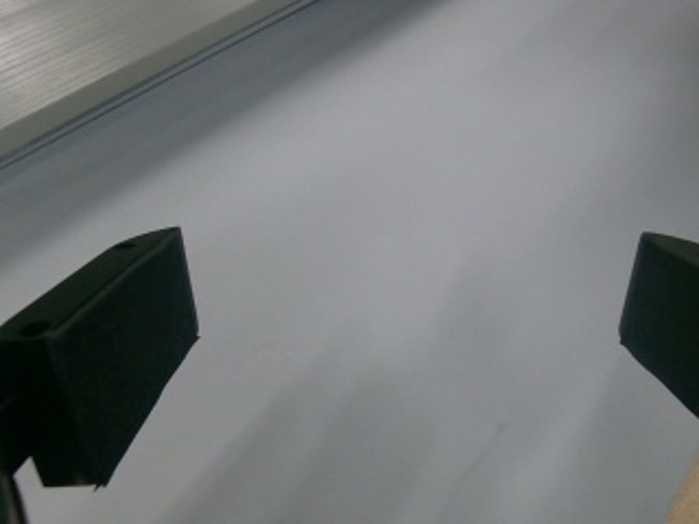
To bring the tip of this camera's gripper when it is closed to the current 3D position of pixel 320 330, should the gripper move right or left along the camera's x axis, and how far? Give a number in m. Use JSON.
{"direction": "left", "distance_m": 0.025}

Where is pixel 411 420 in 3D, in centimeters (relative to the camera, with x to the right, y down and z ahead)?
(1.8, 4.5, 13.3)

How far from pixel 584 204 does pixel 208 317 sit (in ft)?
0.469

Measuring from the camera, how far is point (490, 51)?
230 mm

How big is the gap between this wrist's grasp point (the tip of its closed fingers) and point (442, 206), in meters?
0.072

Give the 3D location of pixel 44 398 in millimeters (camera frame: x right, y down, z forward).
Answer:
(-42, 19, 67)

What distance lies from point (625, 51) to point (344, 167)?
0.165 m

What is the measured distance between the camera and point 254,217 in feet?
0.572

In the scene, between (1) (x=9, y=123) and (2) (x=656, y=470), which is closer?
(2) (x=656, y=470)

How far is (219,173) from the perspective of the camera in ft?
0.609

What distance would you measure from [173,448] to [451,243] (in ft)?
0.354

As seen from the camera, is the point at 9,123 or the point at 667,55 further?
the point at 667,55

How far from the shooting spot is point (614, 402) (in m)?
0.135

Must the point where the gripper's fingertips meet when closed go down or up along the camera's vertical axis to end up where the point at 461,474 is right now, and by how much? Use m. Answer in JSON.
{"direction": "down", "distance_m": 0.055}

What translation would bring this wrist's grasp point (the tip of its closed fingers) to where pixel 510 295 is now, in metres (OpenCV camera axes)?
(0.037, 0.009, 0.045)

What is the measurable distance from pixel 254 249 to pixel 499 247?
86 millimetres

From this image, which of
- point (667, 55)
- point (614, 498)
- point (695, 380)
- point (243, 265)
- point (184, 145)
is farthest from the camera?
point (667, 55)

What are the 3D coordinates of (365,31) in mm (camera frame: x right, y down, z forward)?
(8, -116, 238)

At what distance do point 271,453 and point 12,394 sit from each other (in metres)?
0.075

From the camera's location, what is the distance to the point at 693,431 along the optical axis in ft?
0.427

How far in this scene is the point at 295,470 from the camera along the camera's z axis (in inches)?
4.98

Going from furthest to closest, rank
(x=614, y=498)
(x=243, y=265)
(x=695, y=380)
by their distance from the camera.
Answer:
(x=243, y=265), (x=614, y=498), (x=695, y=380)

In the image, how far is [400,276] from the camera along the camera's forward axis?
160 mm

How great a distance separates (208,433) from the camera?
5.20 inches

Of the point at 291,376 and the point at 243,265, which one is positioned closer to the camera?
the point at 291,376

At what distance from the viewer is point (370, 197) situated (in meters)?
0.179

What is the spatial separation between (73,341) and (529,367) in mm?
121
